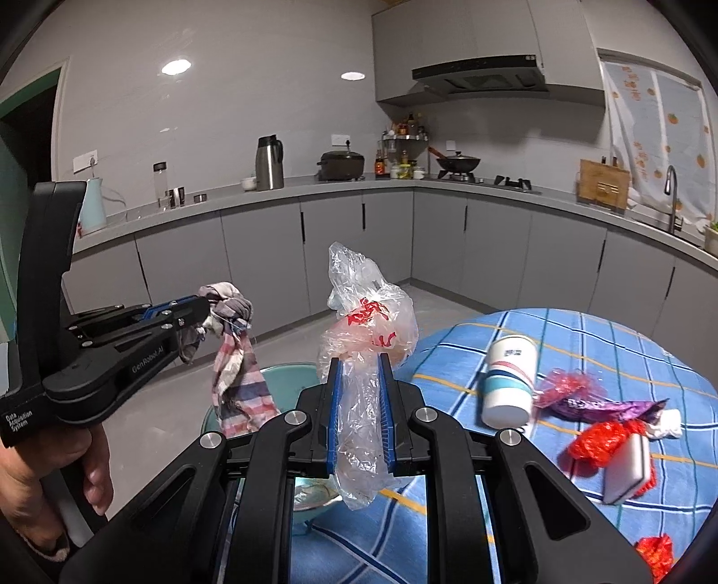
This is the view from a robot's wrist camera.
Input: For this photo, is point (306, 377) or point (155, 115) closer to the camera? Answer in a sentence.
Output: Point (306, 377) is nearer.
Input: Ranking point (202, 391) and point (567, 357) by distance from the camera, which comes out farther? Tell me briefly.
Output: point (202, 391)
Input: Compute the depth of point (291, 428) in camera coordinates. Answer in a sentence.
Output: The camera is 2.8 inches from point (291, 428).
